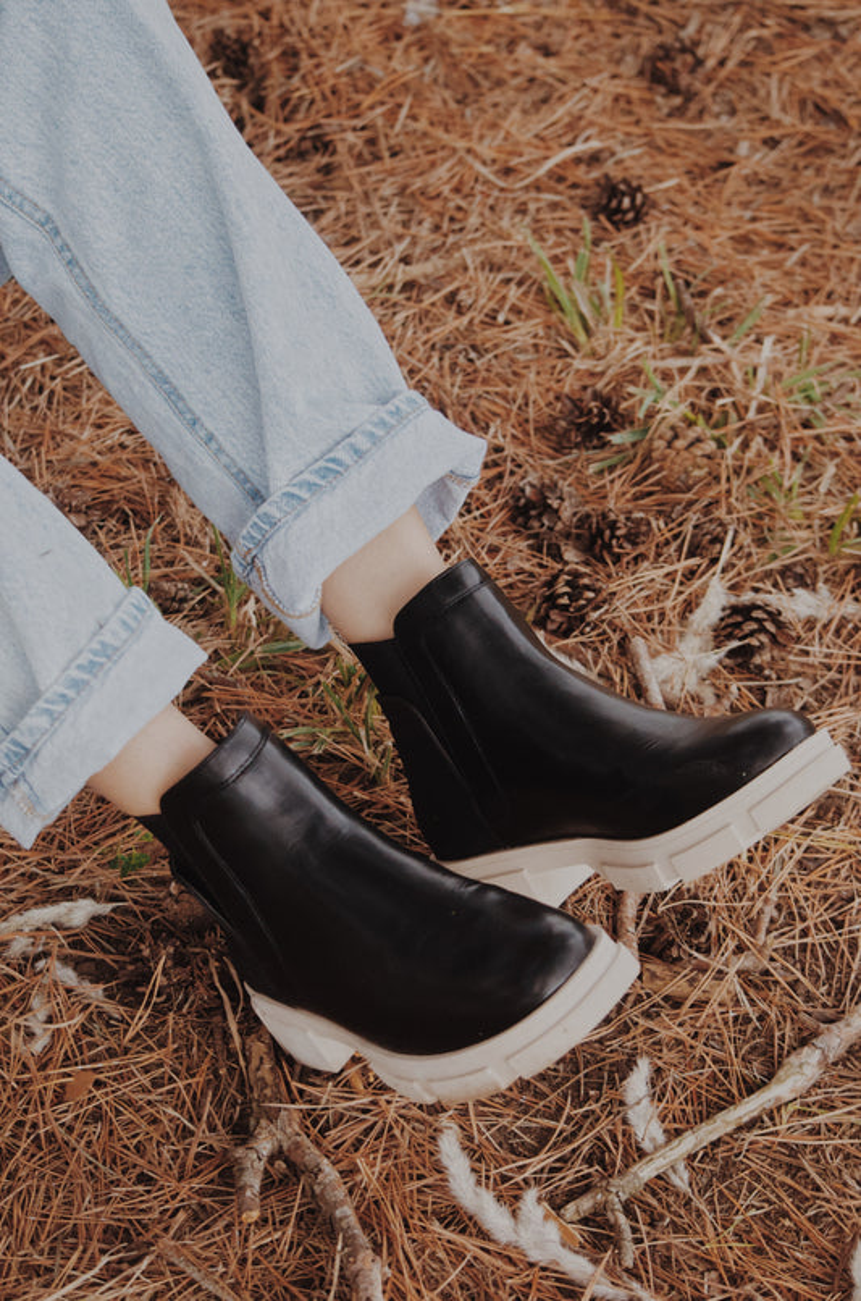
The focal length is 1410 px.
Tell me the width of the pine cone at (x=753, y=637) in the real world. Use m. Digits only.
0.051
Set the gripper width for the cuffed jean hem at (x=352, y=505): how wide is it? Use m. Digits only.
0.049
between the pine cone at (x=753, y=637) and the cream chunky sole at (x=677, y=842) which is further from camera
pine cone
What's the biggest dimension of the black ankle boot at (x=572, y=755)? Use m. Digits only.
0.267
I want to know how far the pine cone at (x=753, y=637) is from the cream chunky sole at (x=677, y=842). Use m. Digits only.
0.244
